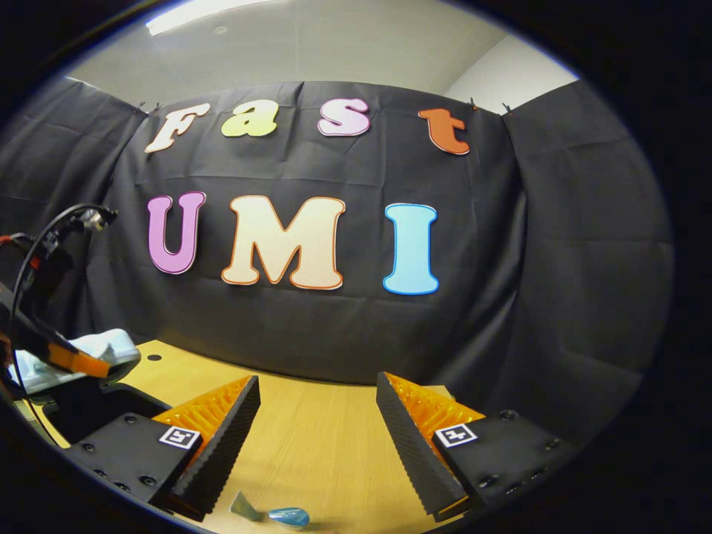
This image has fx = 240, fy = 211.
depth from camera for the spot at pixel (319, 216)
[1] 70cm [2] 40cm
1
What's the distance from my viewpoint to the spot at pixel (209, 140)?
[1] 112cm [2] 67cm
2
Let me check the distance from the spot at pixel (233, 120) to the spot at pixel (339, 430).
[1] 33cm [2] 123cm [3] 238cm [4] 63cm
2
